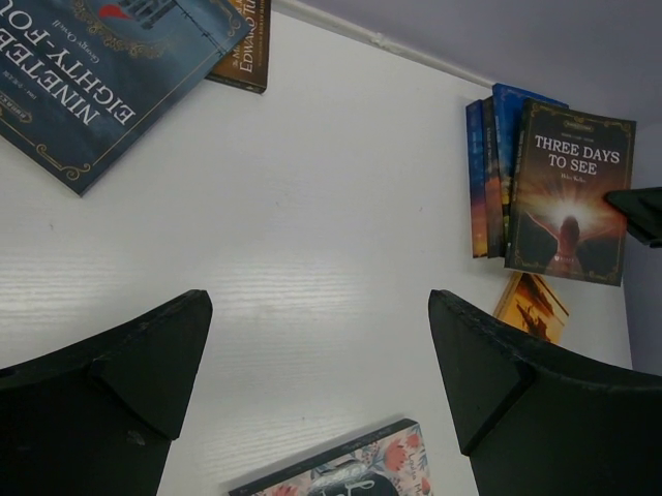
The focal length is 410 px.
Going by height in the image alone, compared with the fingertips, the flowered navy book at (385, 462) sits lower.
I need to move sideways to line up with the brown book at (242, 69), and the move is 3.1 inches to the left.
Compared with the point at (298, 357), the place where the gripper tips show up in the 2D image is higher.
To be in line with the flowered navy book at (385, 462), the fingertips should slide 2.2 inches to the right.
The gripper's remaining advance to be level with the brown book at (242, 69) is 11.2 inches.
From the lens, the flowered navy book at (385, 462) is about 15.4 inches away.
